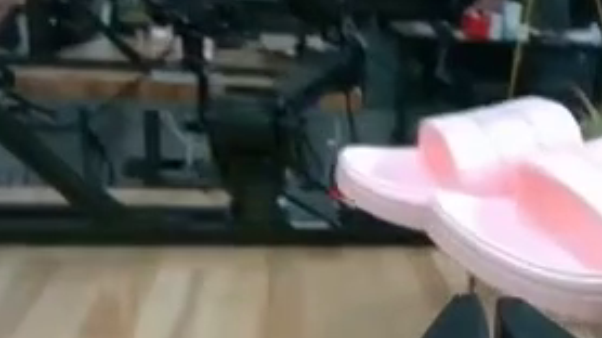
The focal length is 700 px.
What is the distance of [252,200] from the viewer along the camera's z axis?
0.745m

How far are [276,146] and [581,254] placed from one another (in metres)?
0.464

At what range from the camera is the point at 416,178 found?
0.370 metres

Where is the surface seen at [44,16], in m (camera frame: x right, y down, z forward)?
(-0.687, -0.417, 2.136)

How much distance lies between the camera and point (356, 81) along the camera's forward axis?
89.2 cm

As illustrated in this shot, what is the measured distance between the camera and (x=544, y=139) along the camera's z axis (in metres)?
0.348

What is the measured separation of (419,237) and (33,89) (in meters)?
1.289

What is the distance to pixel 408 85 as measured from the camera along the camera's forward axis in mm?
4320

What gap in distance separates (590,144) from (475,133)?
60 millimetres

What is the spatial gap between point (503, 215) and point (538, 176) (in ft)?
0.079

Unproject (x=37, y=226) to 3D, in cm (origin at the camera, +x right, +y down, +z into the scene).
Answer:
(-25.0, 5.8, 74.8)

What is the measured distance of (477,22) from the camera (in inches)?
163.08

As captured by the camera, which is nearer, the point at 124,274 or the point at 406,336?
the point at 406,336

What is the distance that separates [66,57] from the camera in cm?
188.9

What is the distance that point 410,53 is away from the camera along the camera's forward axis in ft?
14.016

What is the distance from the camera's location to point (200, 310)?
0.603 metres

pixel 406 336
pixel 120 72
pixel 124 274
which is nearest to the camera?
pixel 406 336

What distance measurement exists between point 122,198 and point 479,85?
145.85 inches

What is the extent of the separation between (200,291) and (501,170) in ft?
1.199

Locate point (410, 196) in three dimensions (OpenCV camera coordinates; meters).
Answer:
(0.055, 0.013, 0.347)

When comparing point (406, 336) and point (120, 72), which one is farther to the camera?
point (120, 72)

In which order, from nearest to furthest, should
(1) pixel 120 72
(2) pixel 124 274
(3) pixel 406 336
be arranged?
(3) pixel 406 336 → (2) pixel 124 274 → (1) pixel 120 72
